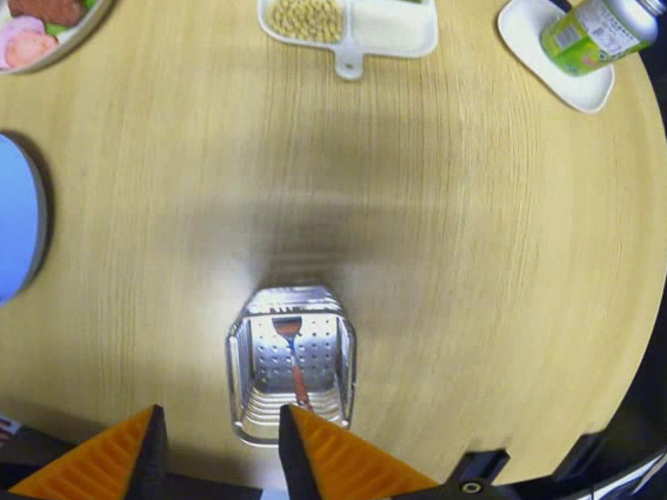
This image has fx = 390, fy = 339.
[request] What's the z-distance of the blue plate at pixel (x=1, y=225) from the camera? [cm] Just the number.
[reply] 28.4
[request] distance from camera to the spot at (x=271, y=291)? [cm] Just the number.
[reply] 27.8
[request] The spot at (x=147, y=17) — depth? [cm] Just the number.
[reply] 27.4
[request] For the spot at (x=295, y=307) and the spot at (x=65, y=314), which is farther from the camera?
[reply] spot at (x=65, y=314)
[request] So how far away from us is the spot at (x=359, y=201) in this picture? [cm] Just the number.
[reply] 29.5
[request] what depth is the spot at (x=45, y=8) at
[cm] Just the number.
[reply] 24.6
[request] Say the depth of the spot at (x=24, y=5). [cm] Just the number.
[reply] 24.2
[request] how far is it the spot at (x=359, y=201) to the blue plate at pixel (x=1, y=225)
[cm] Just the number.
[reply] 35.1
